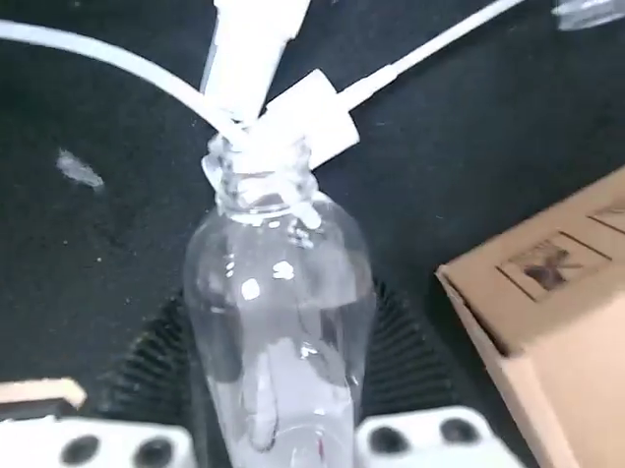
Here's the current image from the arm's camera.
> Guess how far the surface at column 149, row 454 is from the lens. Reply in plain English.
Depth: 7.6 cm.
> Compute the depth of the surface at column 187, row 212 in camera coordinates. Reply in plain English.
14.6 cm from the camera.
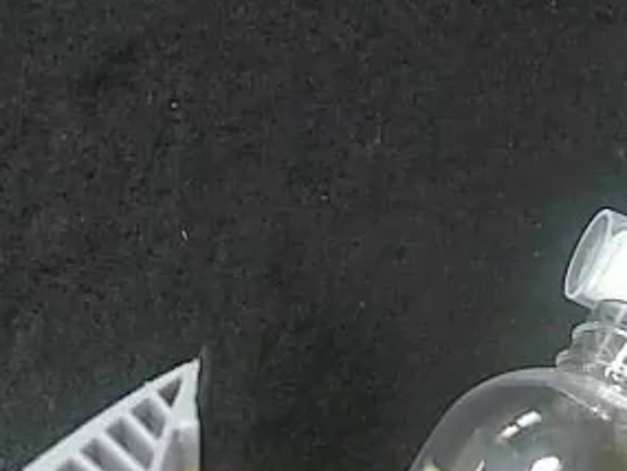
> Guess how far the surface at column 60, row 135 is from the lens. Reply in plain English.
Depth: 17.9 cm.
> Compute the depth of the surface at column 51, row 172 in camera coordinates. Reply in plain English.
17.7 cm from the camera.
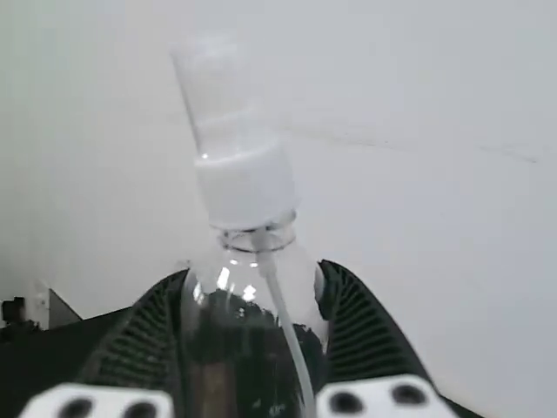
> Guess how far the surface at column 473, row 77 is from the lens. Reply in plain English.
Depth: 32.9 cm.
> Compute the depth of the surface at column 384, row 69 in camera coordinates. Reply in plain English.
37.3 cm from the camera.
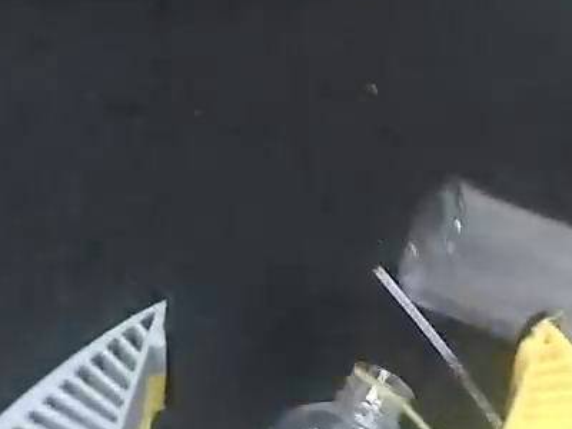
> Guess how far the surface at column 522, row 65 is from the lens. Reply in plain English.
Depth: 27.3 cm.
> Compute the depth of the surface at column 312, row 349 in camera coordinates. Reply in plain English.
21.1 cm from the camera.
